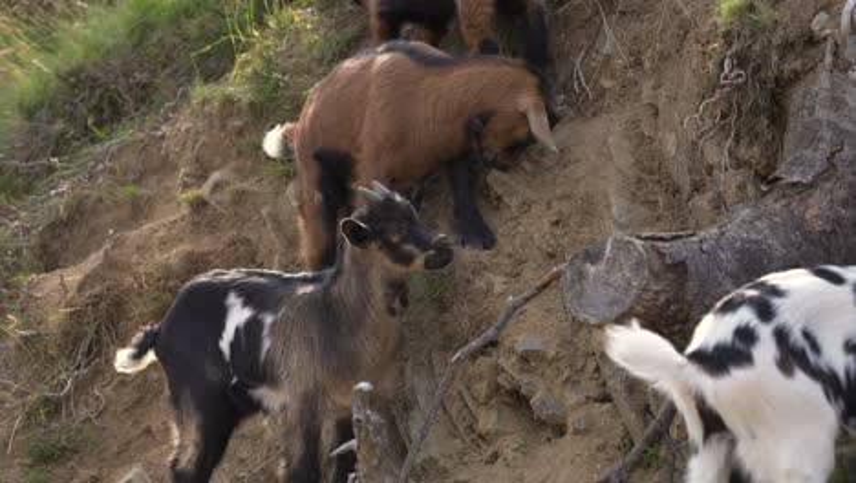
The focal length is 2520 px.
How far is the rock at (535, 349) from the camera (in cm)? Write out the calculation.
Opposite edges: (514, 349), (550, 349)
Actual size ~ 15.2 cm
Size in pixels = 550 - 514 = 36 px
Distance = focal length * actual size / size in pixels = 2520 * 15.2 / 36 = 1064.0 cm
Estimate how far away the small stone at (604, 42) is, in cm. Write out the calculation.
Opposite edges: (603, 29), (603, 55)
Actual size ~ 13.2 cm
Size in pixels = 55 - 29 = 26 px
Distance = focal length * actual size / size in pixels = 2520 * 13.2 / 26 = 1279.4 cm
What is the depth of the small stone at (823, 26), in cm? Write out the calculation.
Opposite edges: (819, 11), (825, 37)
Actual size ~ 10.9 cm
Size in pixels = sqrt((825 - 819)**2 + (37 - 11)**2) = 27 px
Distance = focal length * actual size / size in pixels = 2520 * 10.9 / 27 = 1017.3 cm
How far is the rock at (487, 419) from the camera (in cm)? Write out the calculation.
Opposite edges: (487, 406), (487, 437)
Actual size ~ 13.6 cm
Size in pixels = 437 - 406 = 31 px
Distance = focal length * actual size / size in pixels = 2520 * 13.6 / 31 = 1105.5 cm
